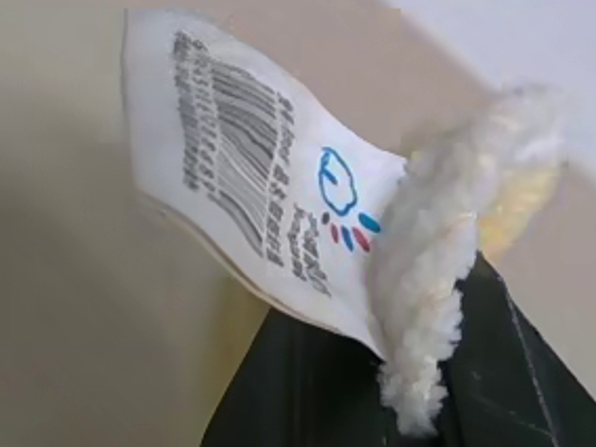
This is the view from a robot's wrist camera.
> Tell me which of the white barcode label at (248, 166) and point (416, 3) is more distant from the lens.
point (416, 3)
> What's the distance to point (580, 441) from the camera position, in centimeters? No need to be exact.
6 cm
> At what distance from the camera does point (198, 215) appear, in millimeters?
70 mm
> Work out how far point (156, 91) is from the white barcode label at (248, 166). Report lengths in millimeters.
14 mm
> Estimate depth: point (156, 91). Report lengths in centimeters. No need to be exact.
8 cm
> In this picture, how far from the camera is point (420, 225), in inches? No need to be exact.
3 in
